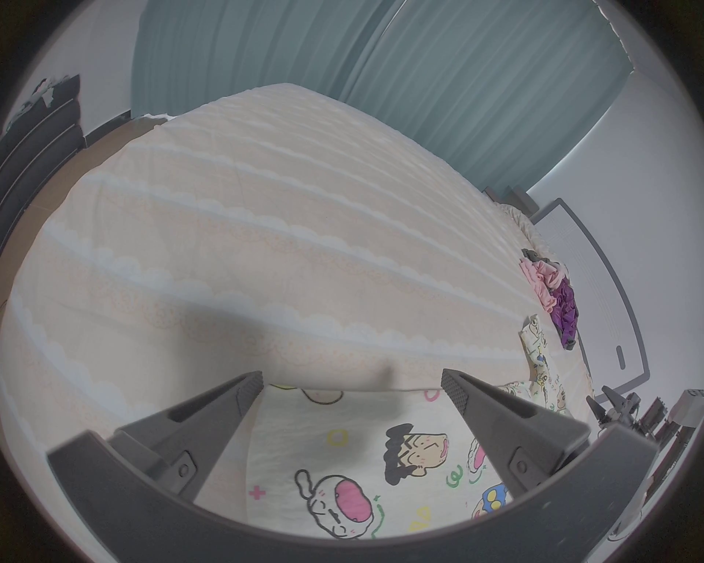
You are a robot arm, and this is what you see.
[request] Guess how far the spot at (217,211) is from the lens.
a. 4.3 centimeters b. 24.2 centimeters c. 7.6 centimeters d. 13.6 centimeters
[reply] d
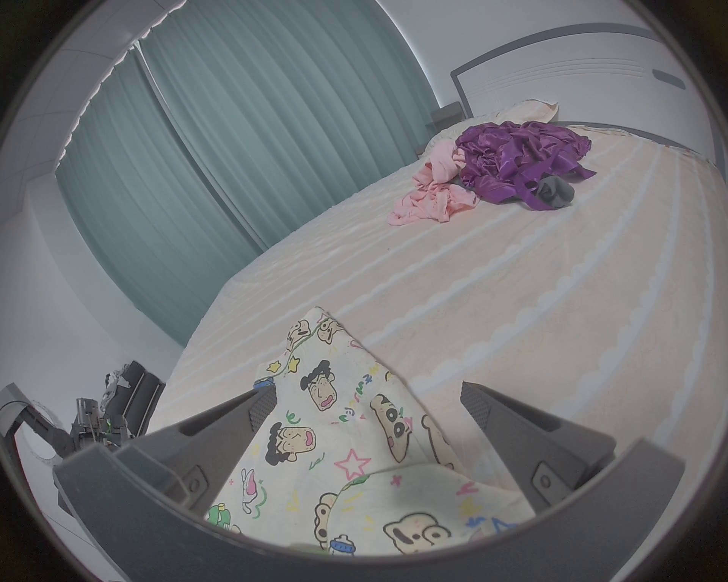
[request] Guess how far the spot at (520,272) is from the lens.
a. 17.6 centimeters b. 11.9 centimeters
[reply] a
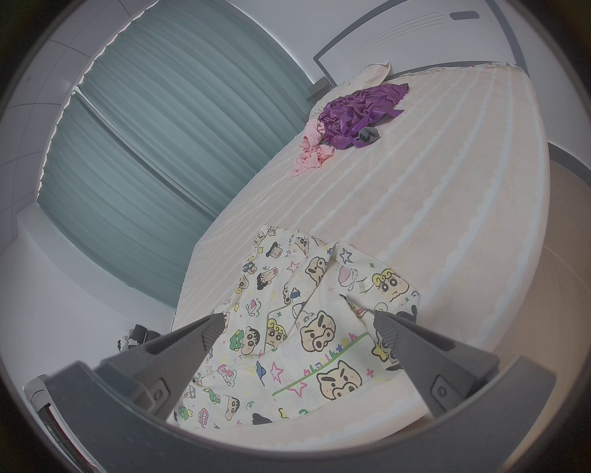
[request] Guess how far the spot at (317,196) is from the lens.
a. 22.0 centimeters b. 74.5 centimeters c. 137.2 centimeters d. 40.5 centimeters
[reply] d
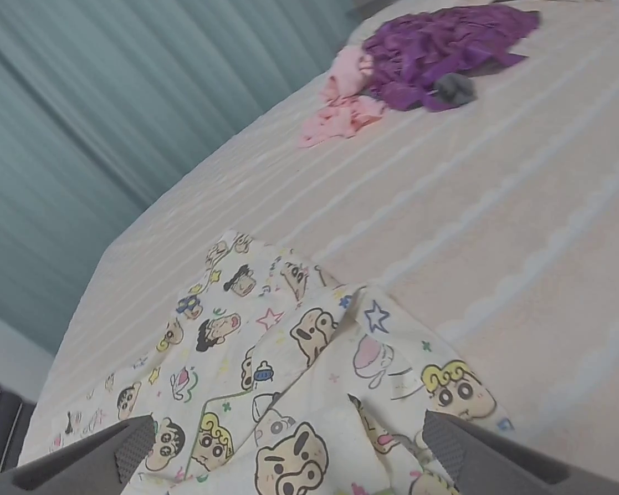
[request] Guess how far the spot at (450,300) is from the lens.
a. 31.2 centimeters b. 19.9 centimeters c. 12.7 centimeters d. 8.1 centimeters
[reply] b
